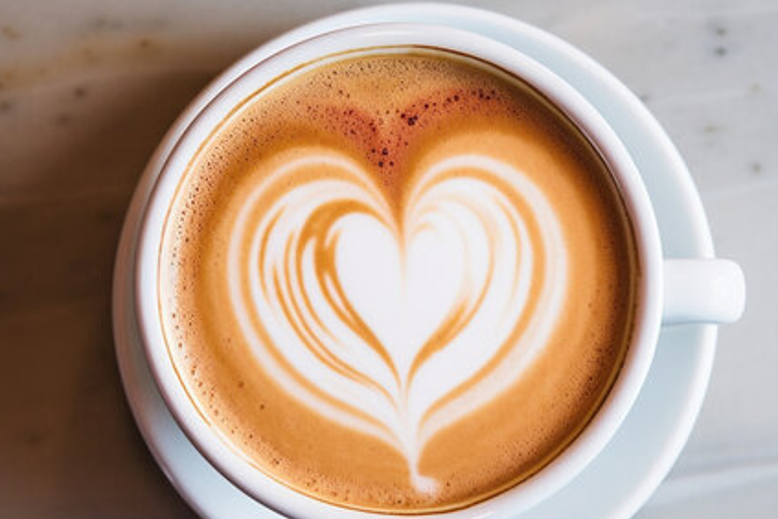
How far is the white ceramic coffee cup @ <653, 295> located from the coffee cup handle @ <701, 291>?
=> 1.0cm
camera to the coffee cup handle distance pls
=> 30.3cm
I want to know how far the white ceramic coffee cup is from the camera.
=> 30.0cm
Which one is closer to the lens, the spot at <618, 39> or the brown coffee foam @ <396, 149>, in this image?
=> The brown coffee foam @ <396, 149>
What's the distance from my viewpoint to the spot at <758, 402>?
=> 36.4cm
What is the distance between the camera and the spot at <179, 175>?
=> 29.9cm
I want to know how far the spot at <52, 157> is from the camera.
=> 35.9cm
